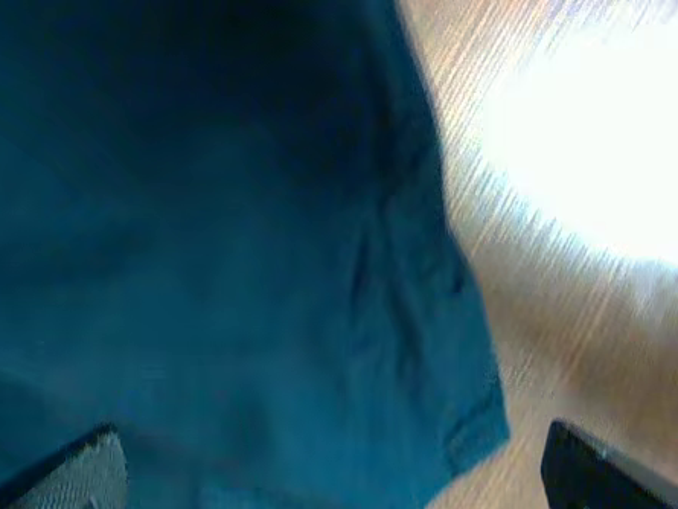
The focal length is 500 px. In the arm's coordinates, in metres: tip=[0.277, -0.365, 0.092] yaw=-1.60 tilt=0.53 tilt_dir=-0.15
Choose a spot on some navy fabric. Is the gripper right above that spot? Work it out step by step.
Navy fabric: pixel (156, 256)
Spot straight below the gripper: (317, 378)
Offset right in the picture ≈ -0.063 m
Offset up in the picture ≈ 0.046 m
Picture right, in the arm's axes = (cos(yaw), sin(yaw)) = (cos(-1.60), sin(-1.60)) = (-0.029, -1.000)
Picture up, in the arm's axes = (-sin(yaw), cos(yaw)) = (1.000, -0.029)
Move = offset right × picture right + offset up × picture up = -0.063 × (-0.029, -1.000) + 0.046 × (1.000, -0.029) = (0.048, 0.062) m
New position = tip + move = (0.277, -0.365) + (0.048, 0.062) = (0.325, -0.303) m
Length of the move = √(0.048² + 0.062²) = 0.078 m
Lined up (within 0.02 m)? 0.078 ≥ 0.02, so no
